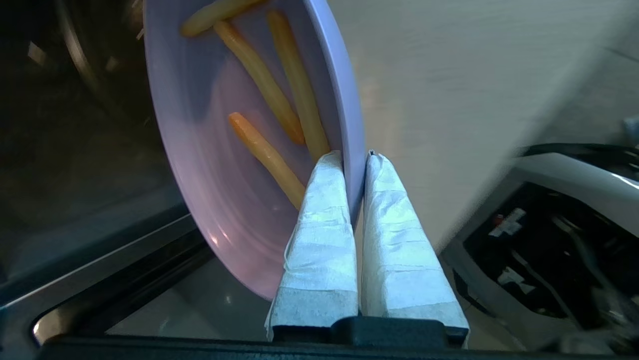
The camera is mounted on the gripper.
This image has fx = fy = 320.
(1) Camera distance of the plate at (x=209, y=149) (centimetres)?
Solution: 21.8 cm
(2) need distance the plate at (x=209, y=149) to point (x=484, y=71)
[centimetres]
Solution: 21.4 cm
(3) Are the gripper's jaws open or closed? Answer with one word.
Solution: Closed
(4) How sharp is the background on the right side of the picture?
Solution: It looks blurry, as if the camera was moving.
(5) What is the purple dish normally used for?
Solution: Holding or serving food
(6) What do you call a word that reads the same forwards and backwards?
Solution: A palindrome
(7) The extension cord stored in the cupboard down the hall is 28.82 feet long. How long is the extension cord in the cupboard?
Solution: 28.82 feet
